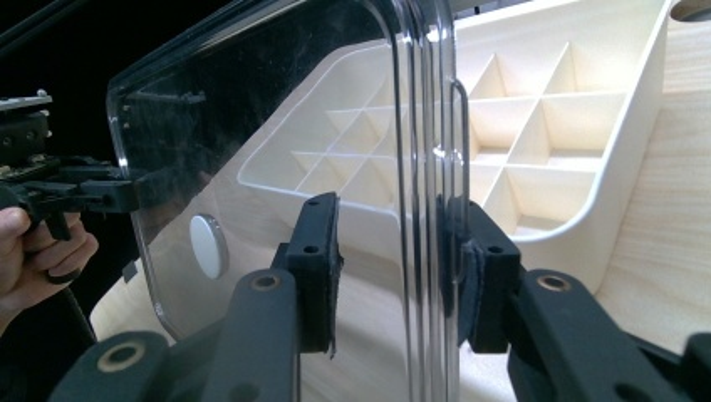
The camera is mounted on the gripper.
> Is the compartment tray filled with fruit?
No, it looks empty.
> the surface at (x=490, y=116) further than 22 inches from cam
No.
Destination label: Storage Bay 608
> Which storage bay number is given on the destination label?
Storage Bay 608
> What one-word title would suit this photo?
Robotics
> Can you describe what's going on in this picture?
A dark gripper is holding a clear plastic panel upright in front of a cream-colored tray divided into compartments. At the left, a person's hand is on a black device against a dark background. The tray rests on a pale surface with a wood grain.
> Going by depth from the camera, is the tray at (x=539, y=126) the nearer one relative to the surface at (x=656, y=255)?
No.
